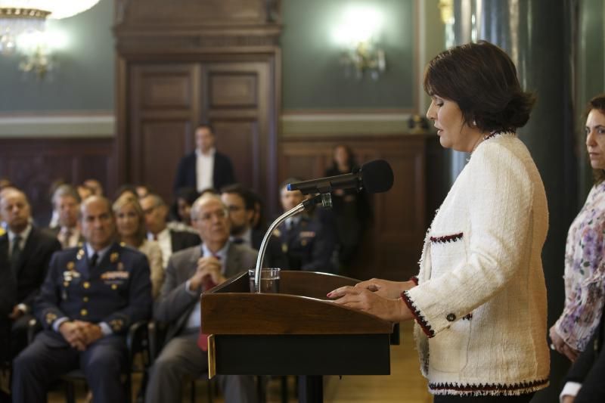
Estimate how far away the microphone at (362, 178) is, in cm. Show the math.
Opposite edges: (287, 184), (393, 182)
Physical span across the line of sight ~ 23.5 cm
Span in the image = sqrt((393 - 287)**2 + (184 - 182)**2) = 106 px
Focal length ~ 840 px
Distance from the camera = focal length * physical span / span in the image = 840 * 23.5 / 106 = 186.2 cm
